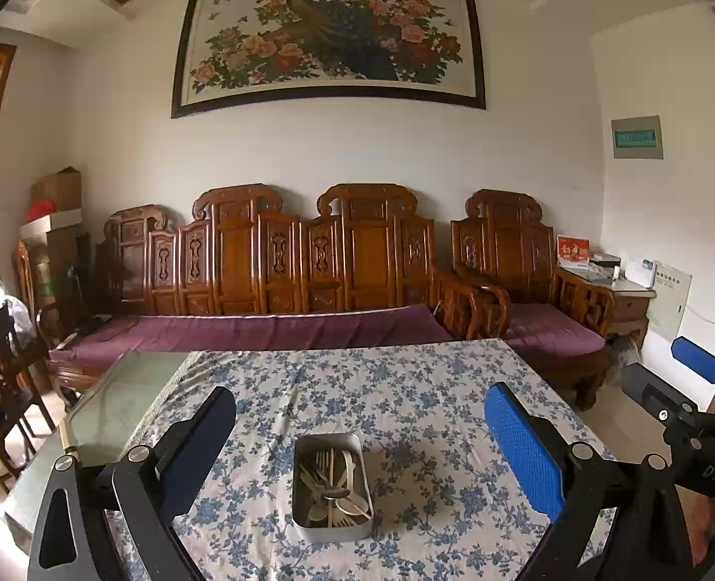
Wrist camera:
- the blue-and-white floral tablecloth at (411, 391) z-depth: 75 cm
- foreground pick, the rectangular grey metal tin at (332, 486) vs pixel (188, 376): The rectangular grey metal tin at (332, 486)
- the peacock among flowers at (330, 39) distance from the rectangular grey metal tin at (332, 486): 193 cm
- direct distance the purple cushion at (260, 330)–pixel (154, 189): 110 cm
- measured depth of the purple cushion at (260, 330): 135 cm
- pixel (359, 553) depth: 34 cm
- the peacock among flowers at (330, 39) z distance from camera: 129 cm
